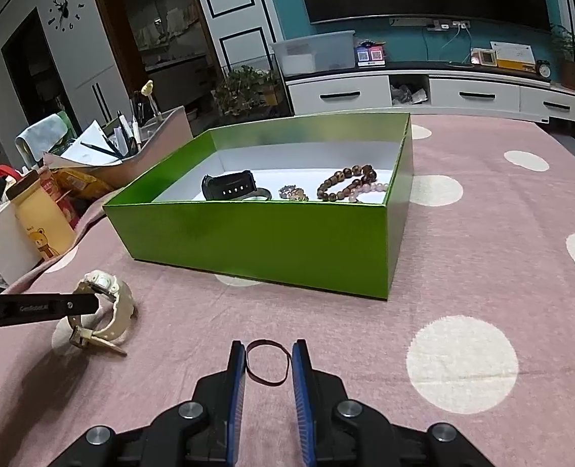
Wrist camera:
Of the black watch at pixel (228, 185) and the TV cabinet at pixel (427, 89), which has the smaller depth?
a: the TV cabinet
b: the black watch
b
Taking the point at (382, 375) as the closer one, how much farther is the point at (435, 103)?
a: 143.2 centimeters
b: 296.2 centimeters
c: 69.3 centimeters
a
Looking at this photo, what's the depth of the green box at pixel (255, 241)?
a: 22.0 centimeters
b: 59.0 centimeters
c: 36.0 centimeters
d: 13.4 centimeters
a
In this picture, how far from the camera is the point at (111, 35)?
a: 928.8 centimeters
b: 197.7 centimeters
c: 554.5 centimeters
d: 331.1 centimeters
b
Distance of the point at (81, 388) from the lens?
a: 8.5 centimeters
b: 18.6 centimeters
b
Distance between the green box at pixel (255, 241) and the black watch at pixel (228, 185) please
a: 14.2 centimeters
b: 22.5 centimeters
a
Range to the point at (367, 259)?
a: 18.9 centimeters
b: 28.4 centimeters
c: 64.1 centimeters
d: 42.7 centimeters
a
